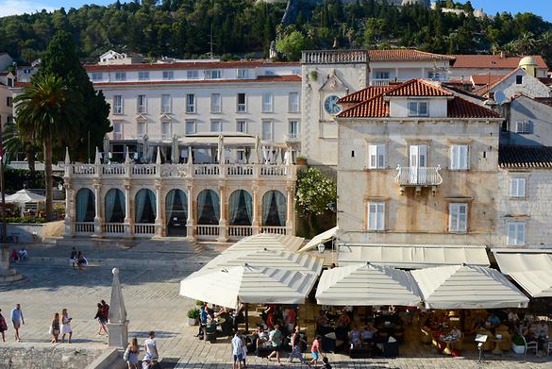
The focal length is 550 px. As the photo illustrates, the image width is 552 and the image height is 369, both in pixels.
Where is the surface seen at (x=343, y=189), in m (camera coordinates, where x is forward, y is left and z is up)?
(27.75, -3.45, -0.24)

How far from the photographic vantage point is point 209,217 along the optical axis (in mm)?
40807

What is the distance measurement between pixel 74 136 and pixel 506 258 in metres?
35.1

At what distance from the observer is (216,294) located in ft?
63.6

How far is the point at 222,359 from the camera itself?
63.1ft

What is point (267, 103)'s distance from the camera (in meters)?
58.8

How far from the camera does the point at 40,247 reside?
40.0 meters

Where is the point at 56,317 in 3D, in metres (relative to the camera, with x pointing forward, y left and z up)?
(21.78, 8.40, -5.13)

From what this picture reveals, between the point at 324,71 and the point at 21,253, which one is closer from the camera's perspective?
the point at 21,253

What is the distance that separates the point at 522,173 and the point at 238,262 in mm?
14462

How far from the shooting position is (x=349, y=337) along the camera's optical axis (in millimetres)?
20000

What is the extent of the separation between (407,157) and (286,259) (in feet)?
29.3

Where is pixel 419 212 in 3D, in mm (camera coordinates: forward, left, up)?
(26983, -7158, -1405)

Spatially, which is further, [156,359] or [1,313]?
[1,313]

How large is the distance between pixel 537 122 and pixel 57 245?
114 ft

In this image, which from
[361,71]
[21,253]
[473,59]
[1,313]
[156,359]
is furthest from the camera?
[473,59]

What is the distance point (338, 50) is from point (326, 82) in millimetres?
3534

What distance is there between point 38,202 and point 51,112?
7.98 m

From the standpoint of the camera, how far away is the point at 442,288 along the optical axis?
18879mm

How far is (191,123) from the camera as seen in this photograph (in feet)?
199

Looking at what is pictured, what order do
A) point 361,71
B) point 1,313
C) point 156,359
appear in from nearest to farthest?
point 156,359 < point 1,313 < point 361,71

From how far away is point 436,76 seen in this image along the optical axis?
53.2 metres

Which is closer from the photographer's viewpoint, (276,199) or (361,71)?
(276,199)
